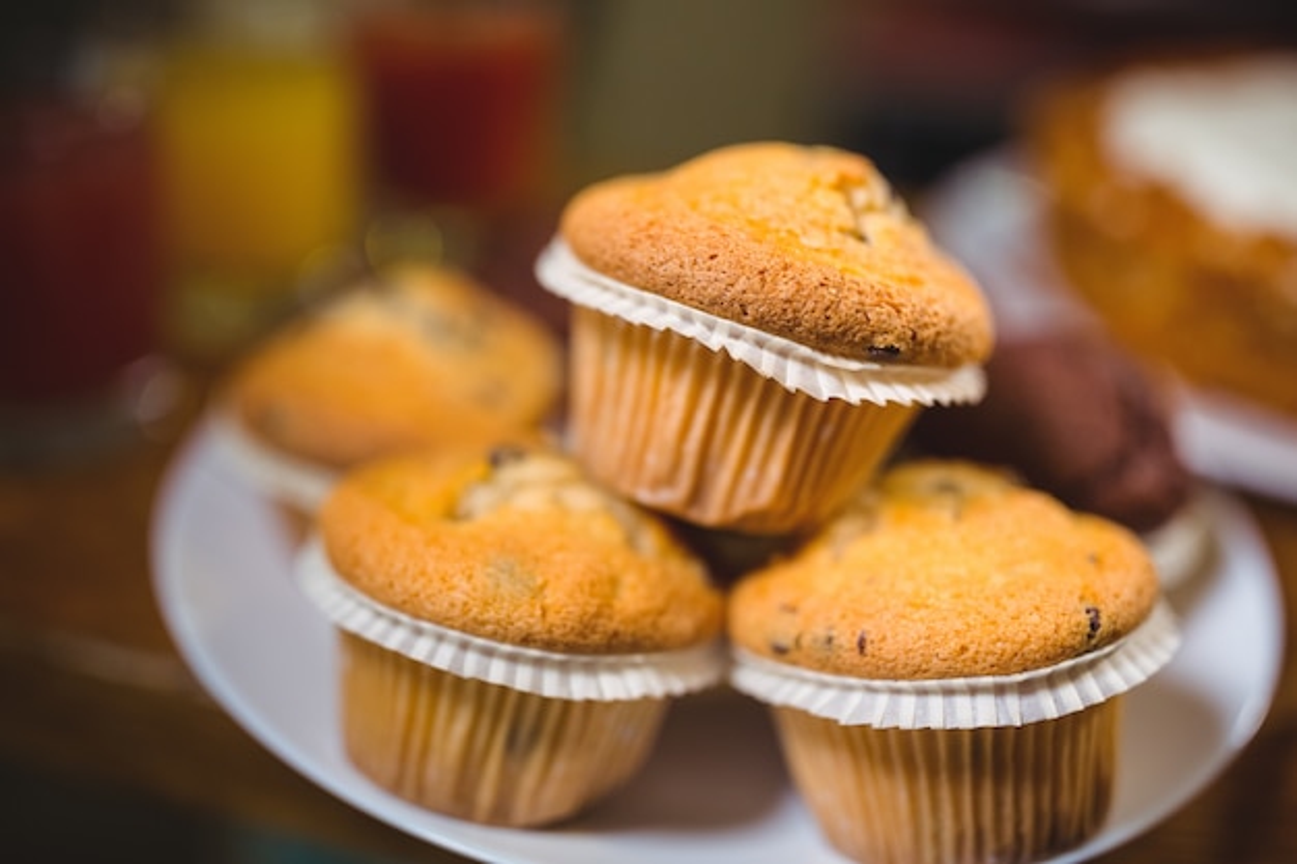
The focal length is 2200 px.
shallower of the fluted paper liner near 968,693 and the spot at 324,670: fluted paper liner near 968,693
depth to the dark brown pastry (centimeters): 42
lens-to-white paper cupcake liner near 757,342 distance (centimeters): 35
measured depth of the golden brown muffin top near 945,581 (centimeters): 35
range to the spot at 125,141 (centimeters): 53
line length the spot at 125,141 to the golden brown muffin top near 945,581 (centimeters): 26
